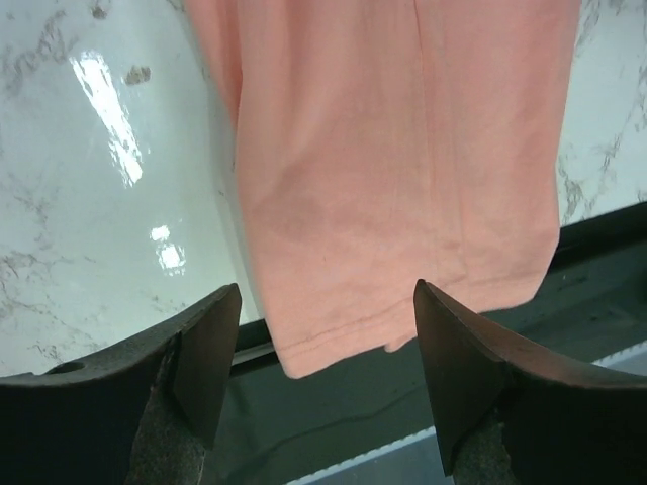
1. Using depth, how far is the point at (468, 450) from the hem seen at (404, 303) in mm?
155
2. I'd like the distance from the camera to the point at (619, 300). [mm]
321
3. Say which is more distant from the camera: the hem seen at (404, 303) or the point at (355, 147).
hem seen at (404, 303)
